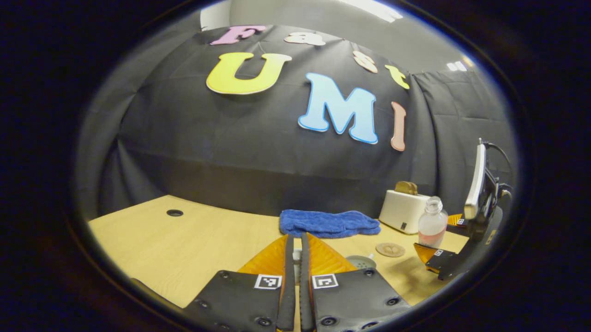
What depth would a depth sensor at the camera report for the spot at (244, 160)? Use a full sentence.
The distance between the camera and the spot at (244, 160) comes out to 496 mm.

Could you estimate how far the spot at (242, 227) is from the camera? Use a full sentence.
The spot at (242, 227) lies at roughly 382 mm from the camera.

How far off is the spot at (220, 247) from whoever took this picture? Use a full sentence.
The spot at (220, 247) has a depth from the camera of 249 mm.

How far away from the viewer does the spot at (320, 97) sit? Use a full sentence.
From the viewpoint of this photo, the spot at (320, 97) is 547 mm away.

